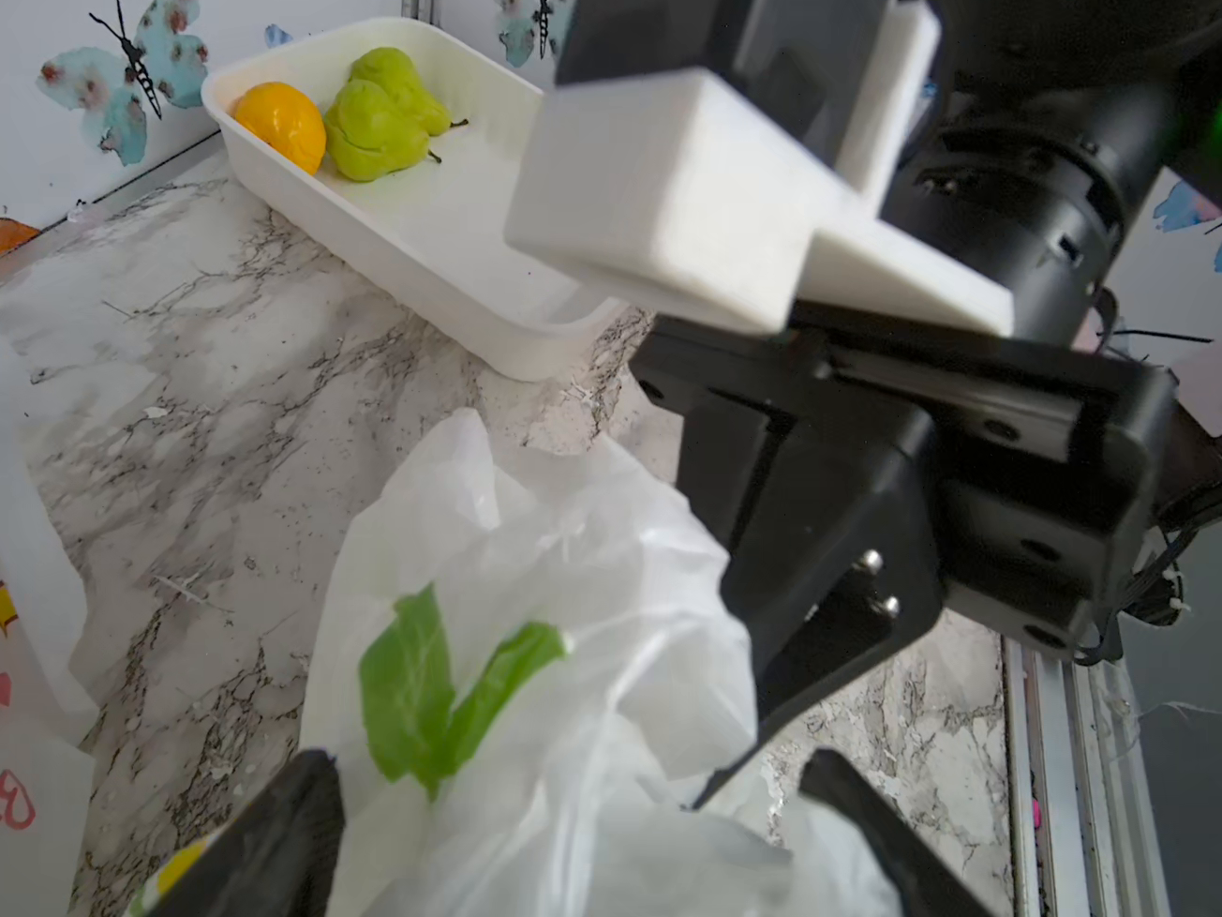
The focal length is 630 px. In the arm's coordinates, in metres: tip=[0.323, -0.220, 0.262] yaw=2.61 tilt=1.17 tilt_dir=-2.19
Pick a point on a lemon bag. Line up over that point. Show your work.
Lemon bag: pixel (527, 623)
Going straight down, the gripper lands at: (558, 774)
Gap right in the image ≈ -0.009 m
Gap up in the image ≈ 0.012 m
Image right, in the arm's axes = (cos(yaw), sin(yaw)) = (cos(2.61), sin(2.61)) = (-0.862, 0.507)
Image up, in the arm's axes = (-sin(yaw), cos(yaw)) = (-0.507, -0.862)
Move = gap right × image right + gap up × image up = -0.009 × (-0.862, 0.507) + 0.012 × (-0.507, -0.862) = (0.002, -0.015) m
Goal = tip + move = (0.323, -0.220) + (0.002, -0.015) = (0.325, -0.235) m
Length of the move = √(0.002² + (-0.015)²) = 0.015 m
Lined up to begin with (within 0.02 m)? 0.015 < 0.02, so yes
